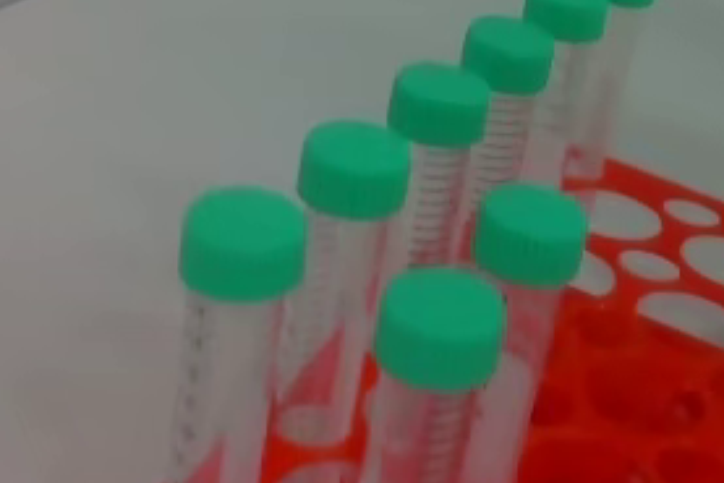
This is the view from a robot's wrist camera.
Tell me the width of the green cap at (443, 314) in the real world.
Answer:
2.1 cm
